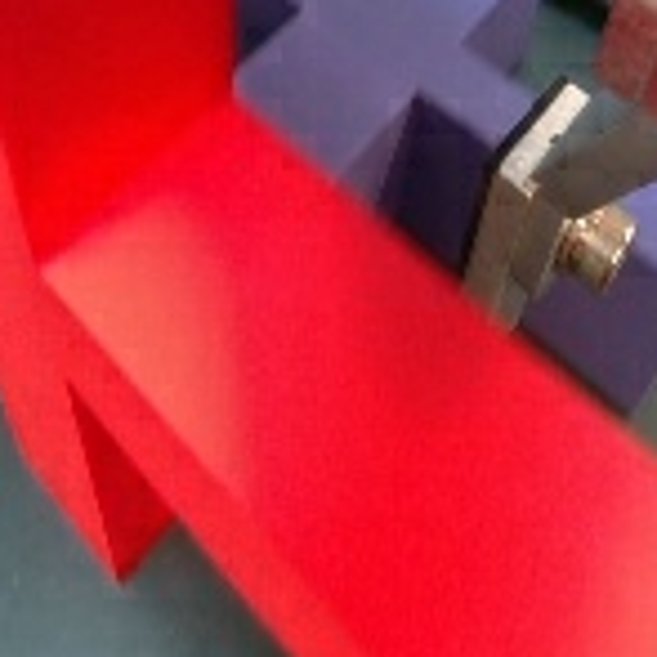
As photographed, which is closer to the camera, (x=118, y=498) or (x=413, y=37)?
(x=118, y=498)

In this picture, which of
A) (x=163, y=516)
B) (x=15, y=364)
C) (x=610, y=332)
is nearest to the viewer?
(x=15, y=364)

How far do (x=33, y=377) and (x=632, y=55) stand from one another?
9.1 centimetres

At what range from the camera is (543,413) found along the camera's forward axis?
0.230 ft

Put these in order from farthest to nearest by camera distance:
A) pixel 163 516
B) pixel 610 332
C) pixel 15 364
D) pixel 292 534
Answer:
pixel 610 332 > pixel 163 516 > pixel 15 364 > pixel 292 534

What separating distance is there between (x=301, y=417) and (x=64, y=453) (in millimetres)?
54

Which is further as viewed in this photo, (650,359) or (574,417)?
(650,359)

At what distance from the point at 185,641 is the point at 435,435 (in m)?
0.07

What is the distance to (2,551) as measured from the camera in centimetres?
12.5

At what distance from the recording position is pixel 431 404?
6.9 cm

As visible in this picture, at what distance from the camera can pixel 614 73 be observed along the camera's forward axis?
0.10 m

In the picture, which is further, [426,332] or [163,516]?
[163,516]

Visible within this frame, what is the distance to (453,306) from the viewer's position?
75 millimetres

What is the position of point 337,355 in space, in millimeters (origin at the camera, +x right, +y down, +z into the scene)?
(1, 2, 70)

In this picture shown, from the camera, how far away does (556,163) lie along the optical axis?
0.11m

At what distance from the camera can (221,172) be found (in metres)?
0.08

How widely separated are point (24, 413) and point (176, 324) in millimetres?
57

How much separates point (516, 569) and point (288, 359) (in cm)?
2.5

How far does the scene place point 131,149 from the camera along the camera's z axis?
7.6 centimetres

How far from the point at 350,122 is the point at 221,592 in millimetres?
73

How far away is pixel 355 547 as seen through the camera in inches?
2.43

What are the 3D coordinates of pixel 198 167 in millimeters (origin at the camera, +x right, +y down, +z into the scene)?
(-15, -14, 80)

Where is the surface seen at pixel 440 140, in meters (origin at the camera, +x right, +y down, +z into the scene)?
(0.024, -0.030, 0.153)
